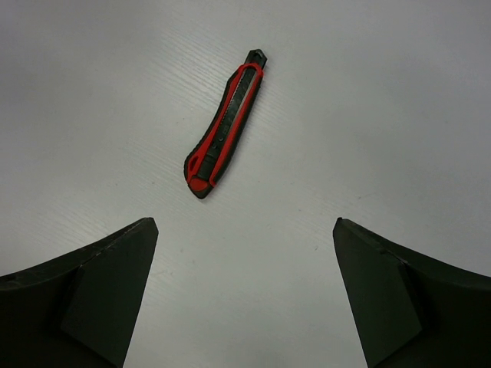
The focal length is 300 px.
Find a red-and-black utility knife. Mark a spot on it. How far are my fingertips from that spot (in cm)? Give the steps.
Where the fingertips would meet: pixel (242, 225), depth ≈ 14.9 cm
Red-and-black utility knife: pixel (205, 165), depth ≈ 29.6 cm
Forward = object depth - fingertip depth = 29.6 - 14.9 = 14.7 cm
Right of the fingertips ≈ -3.7 cm
Down from the fingertips ≈ -3.8 cm
Straight-line distance = sqrt(forward^2 + right^2 + down^2) = sqrt(14.7^2 + (-3.7)^2 + (-3.8)^2) = 15.6 cm
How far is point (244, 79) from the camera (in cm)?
30.1
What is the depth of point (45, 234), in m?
0.32
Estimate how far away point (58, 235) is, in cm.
31.6
